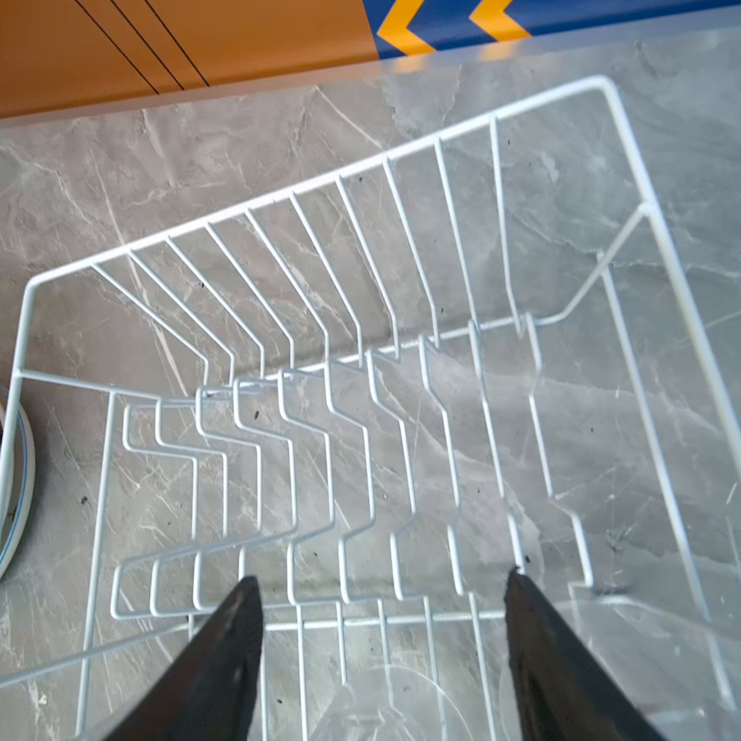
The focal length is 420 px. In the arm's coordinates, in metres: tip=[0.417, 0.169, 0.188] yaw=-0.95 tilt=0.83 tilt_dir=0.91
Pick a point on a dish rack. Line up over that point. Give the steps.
Dish rack: at (431, 590)
Spot straight below the gripper: (464, 537)
Gap right in the image ~ -0.021 m
Gap up in the image ~ -0.028 m
Image right, in the arm's axes = (cos(yaw), sin(yaw)) = (cos(-0.95), sin(-0.95)) = (0.582, -0.813)
Image up, in the arm's axes = (-sin(yaw), cos(yaw)) = (0.813, 0.582)
Move = gap right * image right + gap up * image up = -0.021 * (0.582, -0.813) + (-0.028) * (0.813, 0.582) = (-0.035, 0.001) m
Target = tip + move = (0.417, 0.169) + (-0.035, 0.001) = (0.382, 0.170) m
Length of the move = sqrt((-0.035)**2 + 0.001**2) = 0.035 m
Lined up before the move (within 0.02 m)? 0.035 >= 0.02, so no
